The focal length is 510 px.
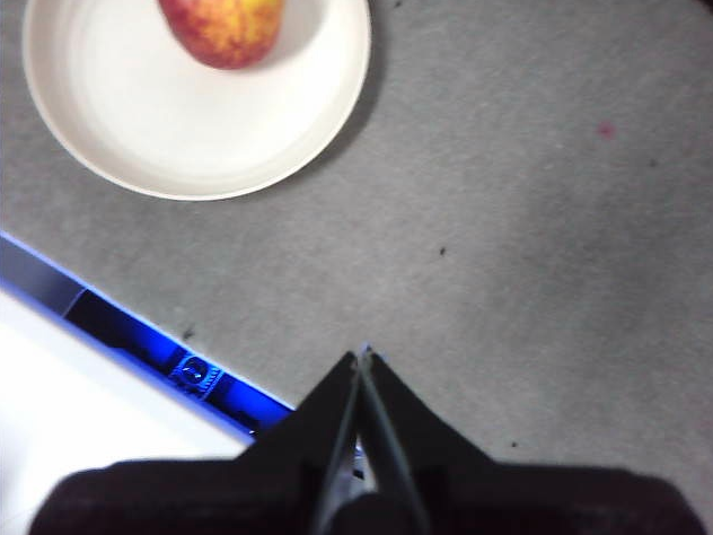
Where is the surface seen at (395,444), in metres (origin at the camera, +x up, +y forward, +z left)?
(-0.027, 0.079, -0.006)

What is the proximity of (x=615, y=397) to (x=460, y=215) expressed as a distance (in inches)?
5.82

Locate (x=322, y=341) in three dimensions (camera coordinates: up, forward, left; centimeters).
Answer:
(-4.5, 31.2, 2.1)

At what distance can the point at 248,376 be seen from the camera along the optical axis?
309 mm

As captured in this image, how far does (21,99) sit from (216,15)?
14.7 centimetres

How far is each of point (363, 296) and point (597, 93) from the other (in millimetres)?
203

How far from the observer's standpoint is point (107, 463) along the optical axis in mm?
307

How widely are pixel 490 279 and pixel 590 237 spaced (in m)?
0.07

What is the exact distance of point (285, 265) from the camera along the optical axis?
31.6 cm

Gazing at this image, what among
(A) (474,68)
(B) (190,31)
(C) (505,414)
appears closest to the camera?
(B) (190,31)

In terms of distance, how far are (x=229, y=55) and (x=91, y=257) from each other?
0.15 meters

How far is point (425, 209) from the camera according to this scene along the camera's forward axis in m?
0.32

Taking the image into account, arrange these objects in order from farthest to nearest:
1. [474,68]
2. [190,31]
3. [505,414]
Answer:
[474,68] → [505,414] → [190,31]

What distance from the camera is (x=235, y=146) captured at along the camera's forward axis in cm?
32.0

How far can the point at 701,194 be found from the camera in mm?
327

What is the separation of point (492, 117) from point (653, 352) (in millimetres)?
180

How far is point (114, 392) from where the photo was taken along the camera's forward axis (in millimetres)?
309

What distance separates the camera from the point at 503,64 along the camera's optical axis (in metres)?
0.33

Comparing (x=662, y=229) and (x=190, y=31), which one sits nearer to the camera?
(x=190, y=31)

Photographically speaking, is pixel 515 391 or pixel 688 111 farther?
pixel 688 111

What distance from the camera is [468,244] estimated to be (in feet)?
1.05

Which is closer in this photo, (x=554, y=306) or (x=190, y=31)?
(x=190, y=31)

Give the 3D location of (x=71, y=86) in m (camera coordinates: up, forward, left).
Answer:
(0.111, 0.316, 0.174)
